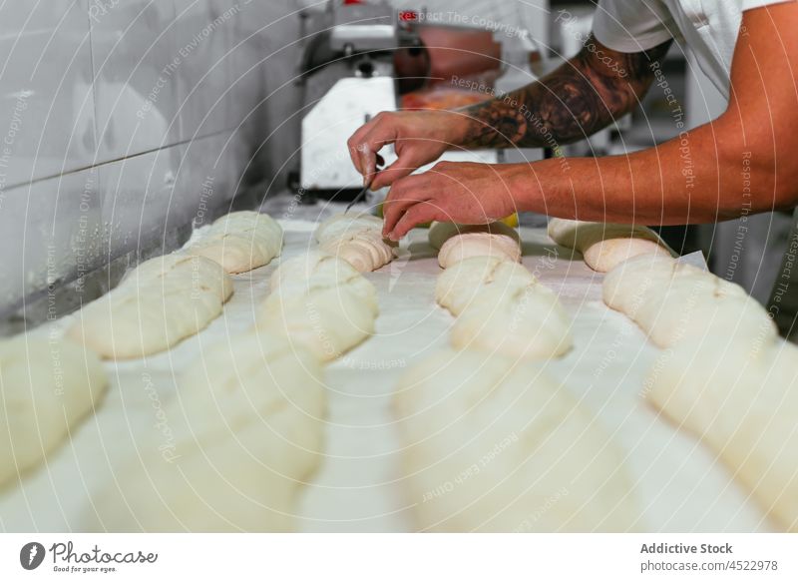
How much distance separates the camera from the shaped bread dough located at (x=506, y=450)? 0.510 m.
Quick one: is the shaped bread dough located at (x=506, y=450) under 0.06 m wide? Nope.
